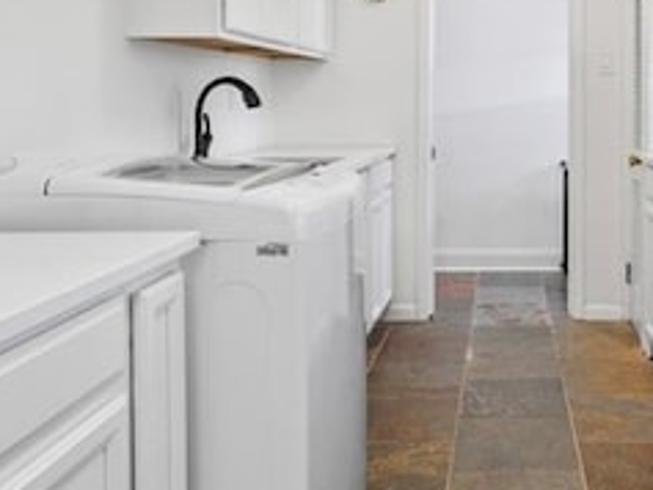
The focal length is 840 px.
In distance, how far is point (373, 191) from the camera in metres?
3.77

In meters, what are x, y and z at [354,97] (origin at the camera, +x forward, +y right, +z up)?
(4.41, 0.15, 0.77)

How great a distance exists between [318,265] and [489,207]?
13.5 ft

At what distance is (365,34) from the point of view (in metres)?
4.35

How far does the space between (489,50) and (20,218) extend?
14.1 feet

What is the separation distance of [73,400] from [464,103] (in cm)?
466

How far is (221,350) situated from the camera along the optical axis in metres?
1.72

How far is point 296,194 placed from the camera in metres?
1.77

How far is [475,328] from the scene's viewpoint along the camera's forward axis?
4.25 metres

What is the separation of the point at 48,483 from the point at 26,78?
124cm

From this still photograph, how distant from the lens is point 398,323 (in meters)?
4.44

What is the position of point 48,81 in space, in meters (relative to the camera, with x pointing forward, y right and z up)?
(2.32, -0.68, 0.43)

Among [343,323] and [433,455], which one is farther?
[433,455]

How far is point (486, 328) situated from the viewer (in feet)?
13.9

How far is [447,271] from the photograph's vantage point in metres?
5.70

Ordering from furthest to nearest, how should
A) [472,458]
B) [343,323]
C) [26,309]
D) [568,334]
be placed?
[568,334], [472,458], [343,323], [26,309]

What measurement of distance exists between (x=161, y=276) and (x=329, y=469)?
578mm

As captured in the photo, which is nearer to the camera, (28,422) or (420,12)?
(28,422)

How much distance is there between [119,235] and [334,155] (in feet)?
6.93

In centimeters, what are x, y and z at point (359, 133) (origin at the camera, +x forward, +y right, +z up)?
(443, 18, 59)

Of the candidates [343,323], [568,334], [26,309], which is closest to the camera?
[26,309]

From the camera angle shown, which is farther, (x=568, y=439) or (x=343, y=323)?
(x=568, y=439)

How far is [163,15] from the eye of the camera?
2.73 metres
